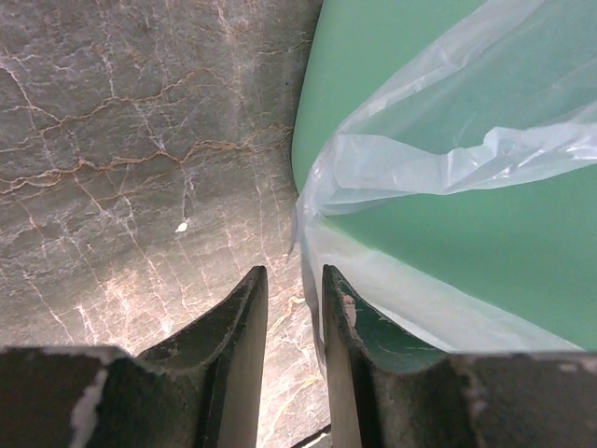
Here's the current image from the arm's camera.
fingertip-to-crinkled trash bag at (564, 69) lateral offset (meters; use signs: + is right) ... +0.068
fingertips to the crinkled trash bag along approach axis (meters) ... 0.011
